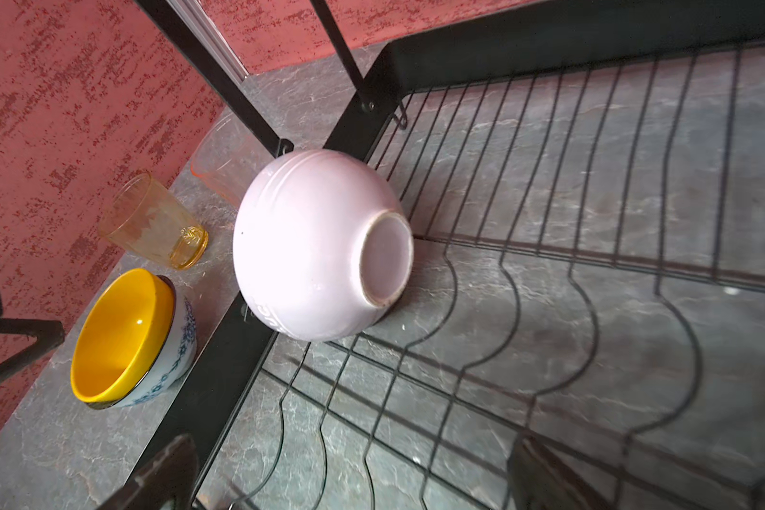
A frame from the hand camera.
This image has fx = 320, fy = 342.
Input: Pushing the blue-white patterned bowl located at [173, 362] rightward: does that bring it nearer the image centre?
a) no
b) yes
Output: b) yes
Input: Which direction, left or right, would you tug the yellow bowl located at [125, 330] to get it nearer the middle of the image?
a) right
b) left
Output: a) right
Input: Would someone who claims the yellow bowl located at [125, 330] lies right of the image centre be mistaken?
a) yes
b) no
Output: a) yes
